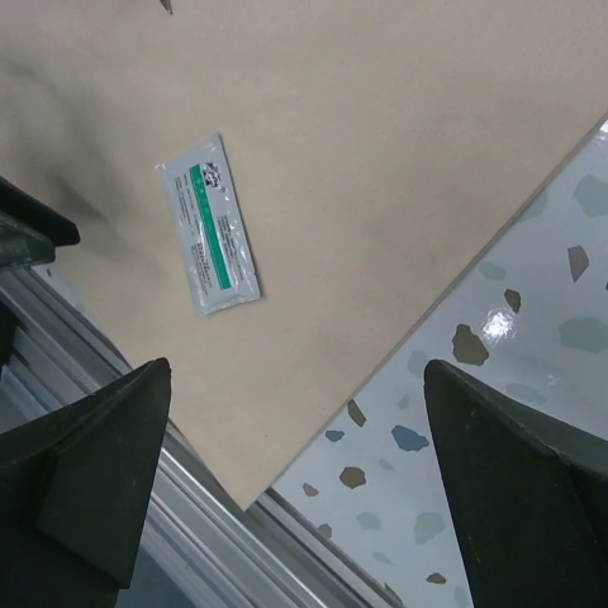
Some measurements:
Query: Tell me the gap between the fingertips and the green label near (196, 177).
[1] 25cm
[2] 17cm
Result: [2] 17cm
